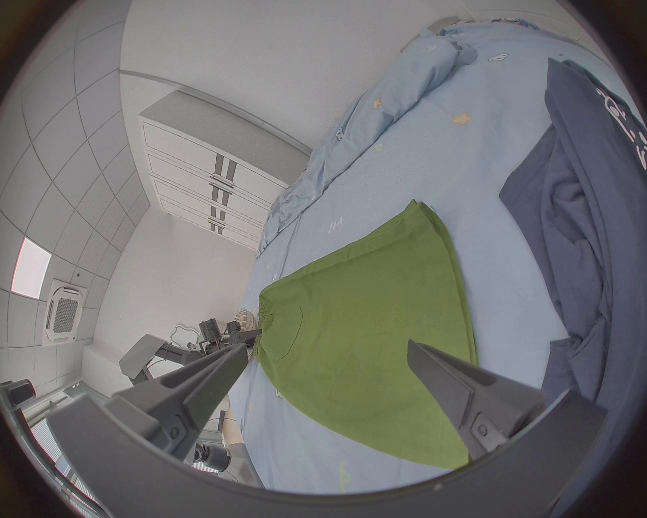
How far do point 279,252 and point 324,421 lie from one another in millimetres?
717

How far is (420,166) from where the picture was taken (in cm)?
24.5

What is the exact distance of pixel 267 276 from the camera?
84.6cm

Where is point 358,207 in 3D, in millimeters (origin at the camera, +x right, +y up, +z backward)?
(76, 113, -365)

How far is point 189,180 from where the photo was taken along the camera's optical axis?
1.415 metres

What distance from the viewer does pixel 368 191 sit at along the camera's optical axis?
0.356 metres

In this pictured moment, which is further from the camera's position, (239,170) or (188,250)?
(188,250)

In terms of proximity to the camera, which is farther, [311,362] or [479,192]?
[311,362]

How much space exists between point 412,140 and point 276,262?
2.219 feet

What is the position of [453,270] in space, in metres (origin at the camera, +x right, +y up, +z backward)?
(0.131, -0.011, -0.151)

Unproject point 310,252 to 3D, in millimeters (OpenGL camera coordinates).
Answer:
(-36, 20, -490)

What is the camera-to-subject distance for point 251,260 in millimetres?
2890

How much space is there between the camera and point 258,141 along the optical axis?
1302 millimetres

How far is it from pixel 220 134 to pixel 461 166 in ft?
5.424

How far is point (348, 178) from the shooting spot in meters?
0.470

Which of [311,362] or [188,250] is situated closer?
[311,362]

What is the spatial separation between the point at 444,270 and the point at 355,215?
237 millimetres

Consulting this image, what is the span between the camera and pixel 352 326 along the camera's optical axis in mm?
233

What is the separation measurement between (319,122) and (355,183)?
1.313 meters

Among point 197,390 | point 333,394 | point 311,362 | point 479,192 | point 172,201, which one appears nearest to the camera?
point 197,390

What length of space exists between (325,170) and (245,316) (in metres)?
0.597

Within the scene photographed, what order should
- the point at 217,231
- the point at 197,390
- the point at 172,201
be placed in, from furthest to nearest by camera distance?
the point at 217,231 → the point at 172,201 → the point at 197,390

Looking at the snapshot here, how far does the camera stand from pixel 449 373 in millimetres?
51
